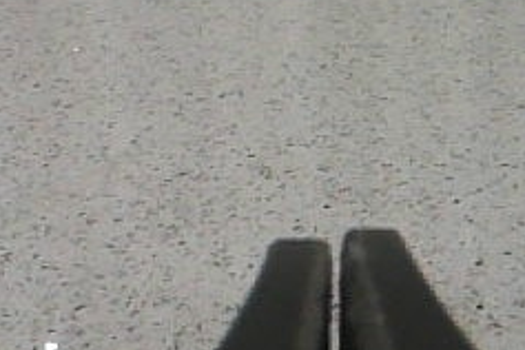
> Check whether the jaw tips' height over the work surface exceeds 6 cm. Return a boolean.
True
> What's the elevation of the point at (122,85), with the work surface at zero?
About 0.0 cm
